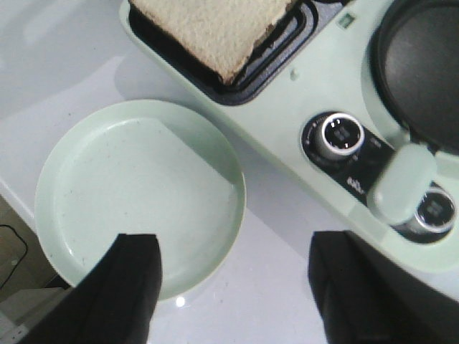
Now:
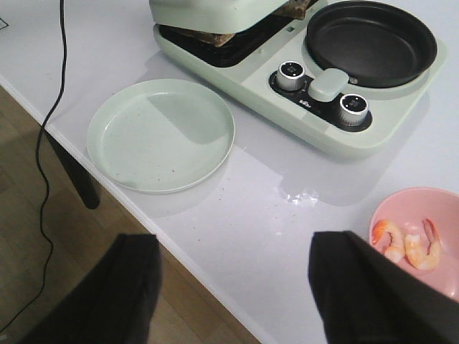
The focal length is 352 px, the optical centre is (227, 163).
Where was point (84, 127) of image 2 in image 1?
[34, 170]
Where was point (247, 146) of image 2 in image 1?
[261, 214]
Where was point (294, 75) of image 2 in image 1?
[345, 147]
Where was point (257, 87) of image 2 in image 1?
[284, 148]
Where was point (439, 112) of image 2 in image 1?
out of view
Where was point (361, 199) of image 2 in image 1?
hidden
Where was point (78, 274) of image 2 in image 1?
hidden
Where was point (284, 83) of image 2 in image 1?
[327, 153]
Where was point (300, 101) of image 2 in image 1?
[349, 180]
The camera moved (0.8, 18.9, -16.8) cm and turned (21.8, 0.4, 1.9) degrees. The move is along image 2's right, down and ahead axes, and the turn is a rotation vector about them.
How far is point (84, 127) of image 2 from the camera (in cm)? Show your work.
In image 1: (34, 170)
Lens distortion: small
With the camera's turn undone = (34, 170) rotated by (-21.8, -0.4, -1.9) degrees = (16, 320)
Parallax in y = 320 - 127 = 193 px
Pixels from centre = 320 - 163 = 157 px
Depth = (focal length * move down - pixels from centre * move ahead) / parallax = (352 * 18.9 - 157 * (-16.8)) / 193 = (6652.8 - (-2637.6)) / 193 = 9290.4 / 193 = 48.1 cm
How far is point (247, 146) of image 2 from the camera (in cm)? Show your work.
In image 1: (261, 214)
Lens distortion: small
With the camera's turn undone = (261, 214) rotated by (-21.8, -0.4, -1.9) degrees = (268, 365)
Parallax in y = 365 - 146 = 219 px
Pixels from centre = 365 - 163 = 202 px
Depth = (focal length * move down - pixels from centre * move ahead) / parallax = (352 * 18.9 - 202 * (-16.8)) / 219 = (6652.8 - (-3393.6)) / 219 = 10046.4 / 219 = 45.9 cm
